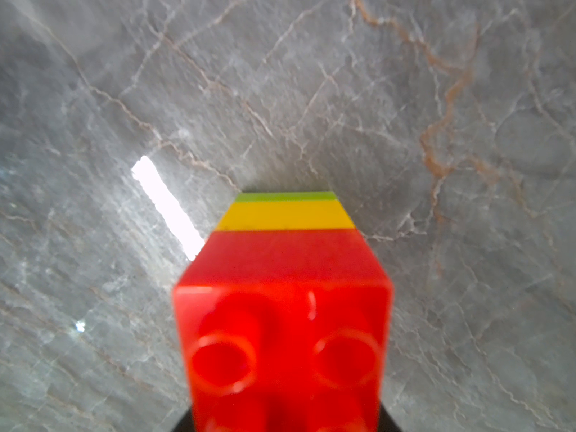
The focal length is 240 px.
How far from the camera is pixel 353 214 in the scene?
0.084 meters

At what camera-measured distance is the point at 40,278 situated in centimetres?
8.9

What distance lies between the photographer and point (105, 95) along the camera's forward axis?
7.2 centimetres

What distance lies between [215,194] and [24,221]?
6.6 centimetres

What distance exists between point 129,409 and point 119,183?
94 mm

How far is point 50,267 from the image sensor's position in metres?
0.088

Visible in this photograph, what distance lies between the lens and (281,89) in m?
0.072

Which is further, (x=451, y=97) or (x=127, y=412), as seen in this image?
(x=127, y=412)

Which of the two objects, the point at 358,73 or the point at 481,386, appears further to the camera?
the point at 481,386

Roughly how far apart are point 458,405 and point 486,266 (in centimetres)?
6.5

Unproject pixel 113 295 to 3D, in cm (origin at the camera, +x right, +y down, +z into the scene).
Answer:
(-6.6, 2.8, 9.2)

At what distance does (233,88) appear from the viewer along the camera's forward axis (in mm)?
72

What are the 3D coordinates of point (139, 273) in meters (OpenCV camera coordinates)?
(-0.054, 0.019, 0.089)

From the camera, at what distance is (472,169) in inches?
3.17

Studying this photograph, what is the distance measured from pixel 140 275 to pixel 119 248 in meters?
0.011

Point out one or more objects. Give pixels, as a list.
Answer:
- red brick [283, 318]
- yellow brick [284, 215]

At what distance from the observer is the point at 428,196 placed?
0.272ft
